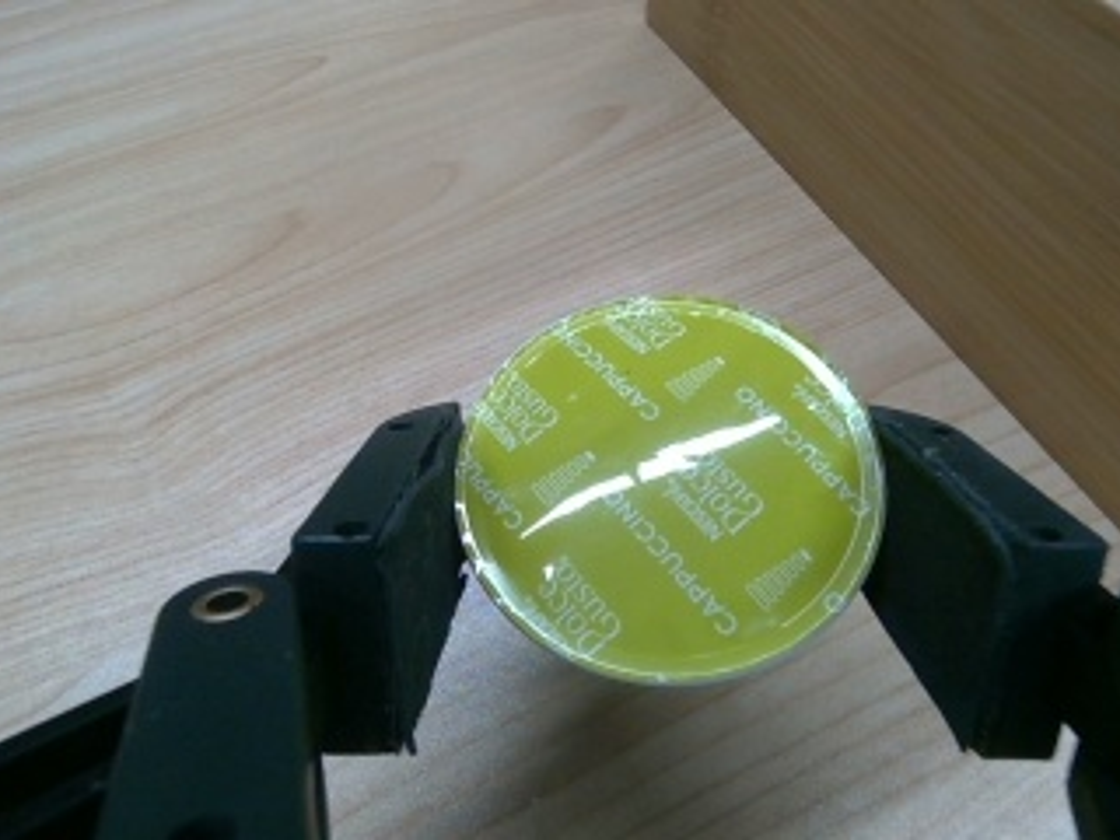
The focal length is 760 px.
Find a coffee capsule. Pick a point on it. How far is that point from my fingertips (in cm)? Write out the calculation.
Where the fingertips would meet: pixel (649, 470), depth ~ 11.4 cm
Coffee capsule: pixel (673, 484), depth ~ 8.2 cm
Forward = object depth - fingertip depth = 8.2 - 11.4 = -3.2 cm
Right of the fingertips ~ 0.0 cm
Down from the fingertips ~ -0.1 cm
Total distance = sqrt(forward**2 + right**2 + down**2) = sqrt((-3.2)**2 + 0.0**2 + (-0.1)**2) = 3.2 cm
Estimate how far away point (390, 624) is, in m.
0.068
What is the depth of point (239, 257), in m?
0.186
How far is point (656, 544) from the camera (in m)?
0.079
